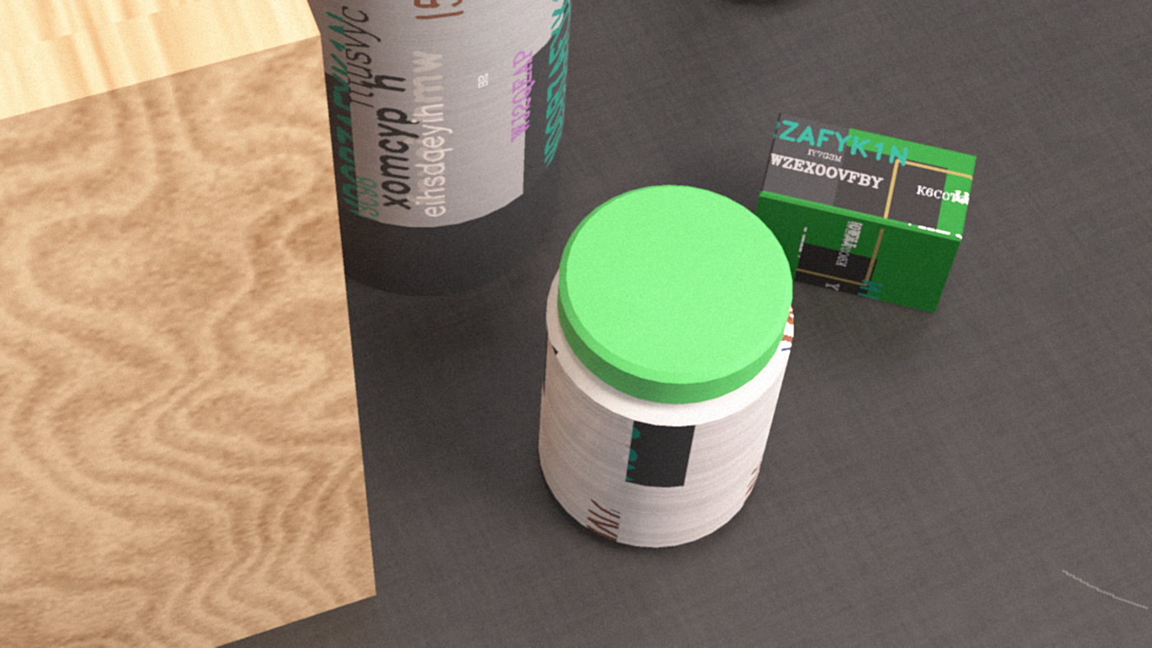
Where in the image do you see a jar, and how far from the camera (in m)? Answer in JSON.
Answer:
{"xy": [662, 363], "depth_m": 0.535}

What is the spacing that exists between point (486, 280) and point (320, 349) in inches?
7.31

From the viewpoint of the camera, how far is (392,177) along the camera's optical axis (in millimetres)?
606

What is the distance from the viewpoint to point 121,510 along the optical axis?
0.511m

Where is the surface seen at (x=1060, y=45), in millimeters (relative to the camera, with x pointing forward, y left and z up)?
(726, -169, 97)

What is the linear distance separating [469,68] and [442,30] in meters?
0.020

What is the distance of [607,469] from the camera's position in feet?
1.898

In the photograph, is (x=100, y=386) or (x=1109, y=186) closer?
(x=100, y=386)

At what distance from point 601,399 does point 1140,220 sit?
0.233 meters

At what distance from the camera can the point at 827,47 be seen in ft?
2.366

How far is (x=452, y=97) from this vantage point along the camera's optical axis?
0.575 metres

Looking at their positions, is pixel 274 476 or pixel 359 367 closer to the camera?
pixel 274 476

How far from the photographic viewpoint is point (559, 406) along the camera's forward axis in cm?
57.5

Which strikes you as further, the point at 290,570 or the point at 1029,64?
the point at 1029,64

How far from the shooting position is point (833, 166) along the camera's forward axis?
64.2 centimetres

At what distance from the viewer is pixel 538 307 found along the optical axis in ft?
2.171

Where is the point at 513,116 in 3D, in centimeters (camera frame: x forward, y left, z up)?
(59.7, 1.8, 6.0)

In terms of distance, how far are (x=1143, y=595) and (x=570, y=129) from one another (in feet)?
0.782
